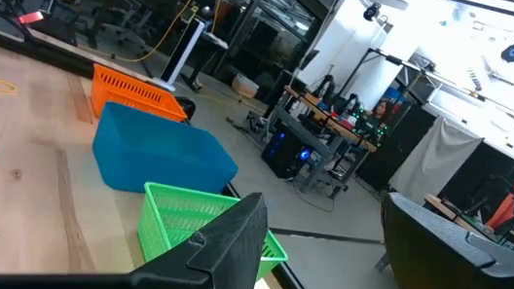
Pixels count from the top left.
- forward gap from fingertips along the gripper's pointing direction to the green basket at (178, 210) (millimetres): 232
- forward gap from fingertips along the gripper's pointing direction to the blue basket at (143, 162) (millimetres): 263
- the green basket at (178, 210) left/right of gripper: left
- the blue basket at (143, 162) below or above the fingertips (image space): above
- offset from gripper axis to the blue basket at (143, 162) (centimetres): left: 20.3; down: 9.2
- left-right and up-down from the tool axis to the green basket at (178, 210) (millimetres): left: 154; down: 140
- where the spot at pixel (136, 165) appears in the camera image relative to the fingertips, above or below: above
